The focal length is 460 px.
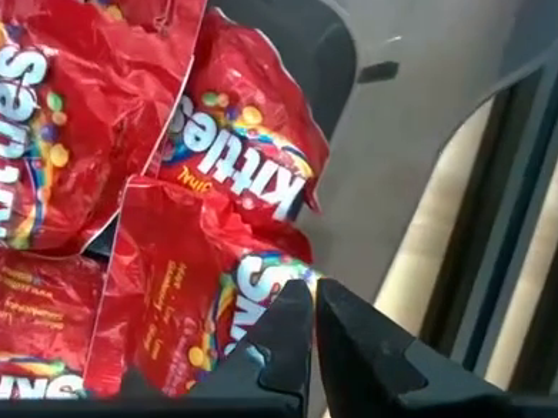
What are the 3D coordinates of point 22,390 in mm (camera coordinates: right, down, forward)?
(-73, 52, 130)

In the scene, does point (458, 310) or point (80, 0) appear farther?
point (458, 310)

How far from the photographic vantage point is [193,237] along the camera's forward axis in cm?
11.9

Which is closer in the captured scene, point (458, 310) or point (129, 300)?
point (129, 300)

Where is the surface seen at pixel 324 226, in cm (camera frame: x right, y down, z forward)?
(1.6, 0.6, 16.8)

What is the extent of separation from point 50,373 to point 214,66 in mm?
98

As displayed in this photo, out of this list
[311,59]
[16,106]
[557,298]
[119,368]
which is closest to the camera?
[16,106]

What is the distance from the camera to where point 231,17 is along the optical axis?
0.468ft

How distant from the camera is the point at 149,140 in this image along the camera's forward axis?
0.119 meters

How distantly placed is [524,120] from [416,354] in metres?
0.133

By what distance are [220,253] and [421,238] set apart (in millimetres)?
95

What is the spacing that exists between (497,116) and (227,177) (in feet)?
0.376

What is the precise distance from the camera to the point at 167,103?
4.69 inches

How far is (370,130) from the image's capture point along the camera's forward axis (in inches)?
6.58

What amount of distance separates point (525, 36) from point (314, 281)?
0.131m

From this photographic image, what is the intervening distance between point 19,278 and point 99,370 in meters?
0.034

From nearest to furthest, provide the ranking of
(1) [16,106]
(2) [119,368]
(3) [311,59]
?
1. (1) [16,106]
2. (2) [119,368]
3. (3) [311,59]

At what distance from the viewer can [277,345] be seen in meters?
0.071

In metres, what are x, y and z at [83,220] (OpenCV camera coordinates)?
(-0.049, 0.003, 0.117)

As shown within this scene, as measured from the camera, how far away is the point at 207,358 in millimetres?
124

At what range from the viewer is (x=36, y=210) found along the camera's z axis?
0.113m

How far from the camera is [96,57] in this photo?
4.54 inches

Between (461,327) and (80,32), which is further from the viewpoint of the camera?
(461,327)
